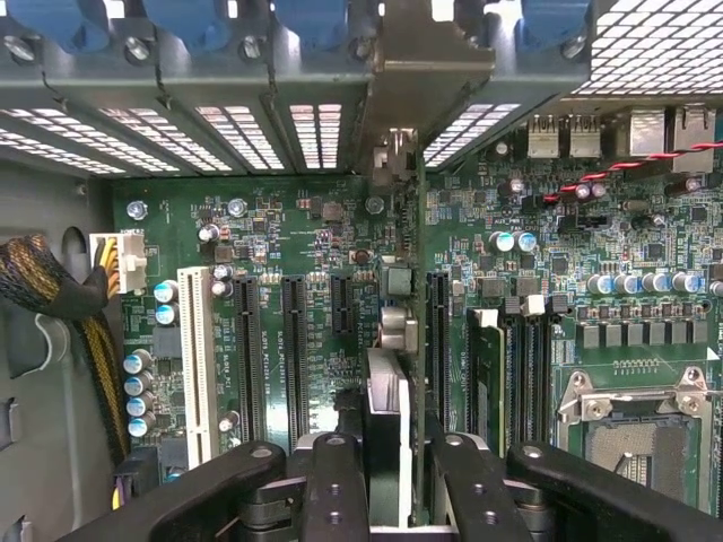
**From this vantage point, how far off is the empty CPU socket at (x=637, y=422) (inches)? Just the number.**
8.1

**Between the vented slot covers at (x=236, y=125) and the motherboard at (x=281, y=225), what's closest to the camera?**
vented slot covers

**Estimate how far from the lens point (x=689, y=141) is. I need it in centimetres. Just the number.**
17.1

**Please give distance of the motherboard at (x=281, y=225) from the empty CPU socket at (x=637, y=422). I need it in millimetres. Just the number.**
187

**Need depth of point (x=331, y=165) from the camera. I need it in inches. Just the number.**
6.8

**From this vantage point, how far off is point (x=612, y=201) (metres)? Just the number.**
0.200

